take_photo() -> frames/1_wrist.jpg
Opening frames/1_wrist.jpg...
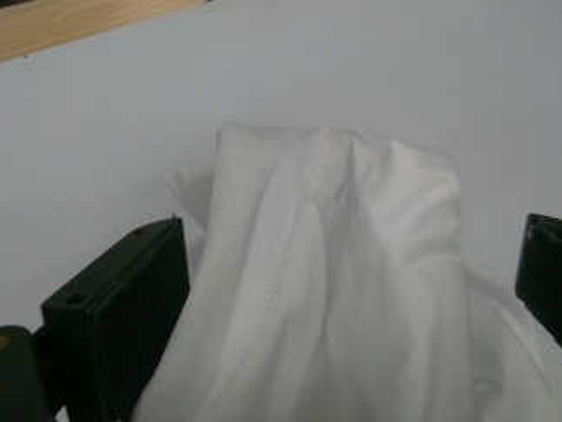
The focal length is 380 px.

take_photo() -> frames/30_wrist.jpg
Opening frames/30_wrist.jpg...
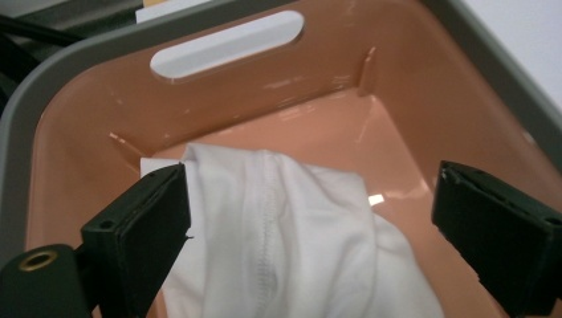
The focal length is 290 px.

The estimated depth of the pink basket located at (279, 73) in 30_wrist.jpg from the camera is 18 cm.
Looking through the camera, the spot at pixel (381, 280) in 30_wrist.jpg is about 13 cm away.
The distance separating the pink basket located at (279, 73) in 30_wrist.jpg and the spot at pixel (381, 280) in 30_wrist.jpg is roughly 13 cm.
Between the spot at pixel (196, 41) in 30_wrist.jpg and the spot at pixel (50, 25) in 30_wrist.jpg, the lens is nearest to the spot at pixel (196, 41) in 30_wrist.jpg.
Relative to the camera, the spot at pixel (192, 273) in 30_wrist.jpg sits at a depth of 13 cm.
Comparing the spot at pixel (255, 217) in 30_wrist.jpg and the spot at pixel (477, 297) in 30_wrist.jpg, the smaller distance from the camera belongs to the spot at pixel (255, 217) in 30_wrist.jpg.
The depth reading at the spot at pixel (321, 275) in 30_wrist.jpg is 12 cm.
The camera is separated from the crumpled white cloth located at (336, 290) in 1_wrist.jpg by 9 cm.
